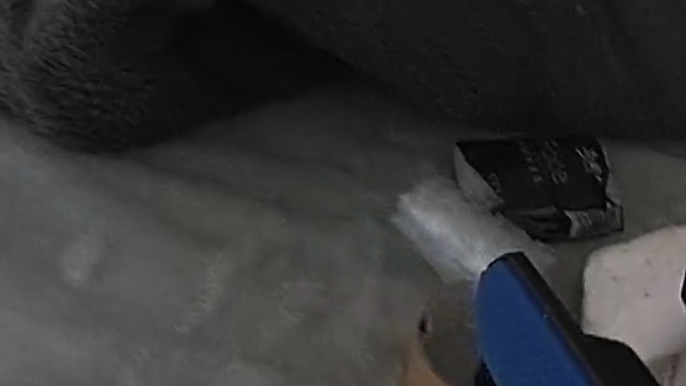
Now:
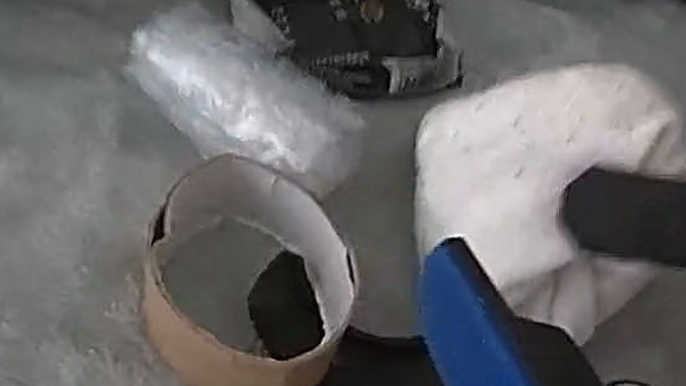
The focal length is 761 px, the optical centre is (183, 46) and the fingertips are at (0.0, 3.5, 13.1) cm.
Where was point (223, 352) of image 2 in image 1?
out of view
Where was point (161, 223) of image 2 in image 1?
[423, 324]
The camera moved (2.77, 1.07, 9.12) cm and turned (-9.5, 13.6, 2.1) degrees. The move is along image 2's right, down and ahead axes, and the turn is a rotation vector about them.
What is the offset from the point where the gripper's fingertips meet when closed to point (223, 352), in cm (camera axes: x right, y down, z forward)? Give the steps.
Same point in image 1: out of view, so can't triangulate
Depth ≈ 13.0 cm
Right of the camera ≈ 0.7 cm
Down from the camera ≈ 5.6 cm
Offset = (right, down, depth) − fingertips = (0.7, 5.6, 13.0) − (0.0, 3.5, 13.1) = (0.7, 2.1, -0.1) cm
Between the fingers? no
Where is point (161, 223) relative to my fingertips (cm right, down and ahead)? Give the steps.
Same point in image 1: (423, 324)
Lens distortion: too large to triangulate
Depth ≈ 15.6 cm
Right of the camera = (x − centre x) × depth ÷ focal length = (161 − 183) × 15.6 ÷ 761 = -0.5 cm
Down from the camera = (y − centre y) × depth ÷ focal length = (223 − 46) × 15.6 ÷ 761 = 3.6 cm
Offset = (right, down, depth) − fingertips = (-0.5, 3.6, 15.6) − (0.0, 3.5, 13.1) = (-0.5, 0.1, 2.5) cm
Between the fingers? no
